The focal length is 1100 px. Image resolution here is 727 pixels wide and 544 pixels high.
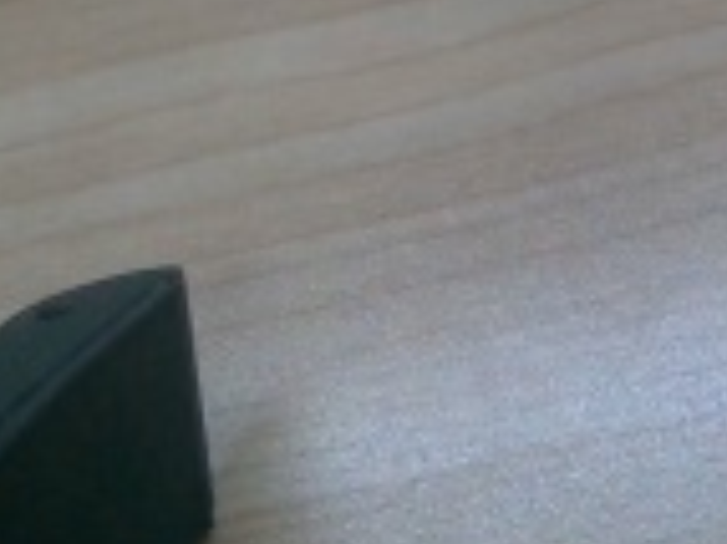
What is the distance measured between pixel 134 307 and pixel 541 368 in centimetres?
3.9

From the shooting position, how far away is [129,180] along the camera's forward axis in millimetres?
122

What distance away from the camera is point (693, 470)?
0.317ft

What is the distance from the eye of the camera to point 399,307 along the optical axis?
0.109 metres

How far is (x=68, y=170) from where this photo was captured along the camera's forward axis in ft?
0.406

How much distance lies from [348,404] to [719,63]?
53 millimetres

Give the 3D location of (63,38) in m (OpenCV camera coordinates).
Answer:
(-0.032, -0.026, 0.132)

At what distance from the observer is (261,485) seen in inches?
4.13

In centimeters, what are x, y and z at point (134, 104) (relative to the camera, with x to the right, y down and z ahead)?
(-2.3, -1.8, 12.6)

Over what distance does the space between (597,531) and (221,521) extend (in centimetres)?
3.4

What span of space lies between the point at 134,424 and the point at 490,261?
0.134 feet

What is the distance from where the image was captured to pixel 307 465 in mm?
105

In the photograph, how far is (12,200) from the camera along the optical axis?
12.3 centimetres

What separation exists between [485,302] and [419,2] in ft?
0.124

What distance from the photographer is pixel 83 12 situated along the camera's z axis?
0.133 meters

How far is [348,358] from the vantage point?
0.108 metres

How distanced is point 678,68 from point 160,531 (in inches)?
2.73

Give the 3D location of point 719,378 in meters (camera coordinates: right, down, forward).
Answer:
(0.033, 0.010, 0.099)
